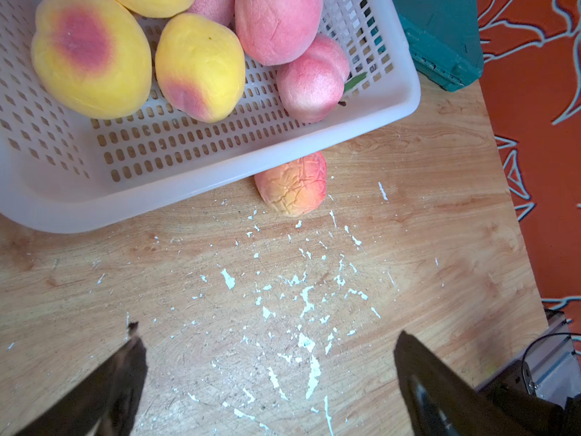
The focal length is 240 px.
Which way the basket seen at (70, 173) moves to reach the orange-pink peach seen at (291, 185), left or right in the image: right.
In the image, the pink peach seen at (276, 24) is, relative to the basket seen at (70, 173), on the right.
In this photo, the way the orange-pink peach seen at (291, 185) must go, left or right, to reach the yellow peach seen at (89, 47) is left.
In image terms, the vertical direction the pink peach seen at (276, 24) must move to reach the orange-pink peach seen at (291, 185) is down.
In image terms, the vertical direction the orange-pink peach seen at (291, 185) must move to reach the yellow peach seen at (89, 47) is up.
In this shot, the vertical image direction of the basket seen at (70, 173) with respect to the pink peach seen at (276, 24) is down.
